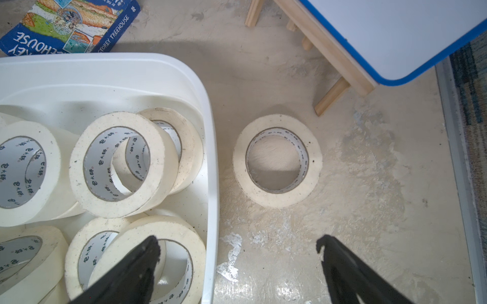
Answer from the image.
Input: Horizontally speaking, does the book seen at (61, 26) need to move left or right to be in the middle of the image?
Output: Right.
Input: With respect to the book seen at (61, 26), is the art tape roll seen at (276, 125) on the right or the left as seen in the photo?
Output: Right.
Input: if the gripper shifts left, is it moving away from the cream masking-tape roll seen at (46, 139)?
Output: No.
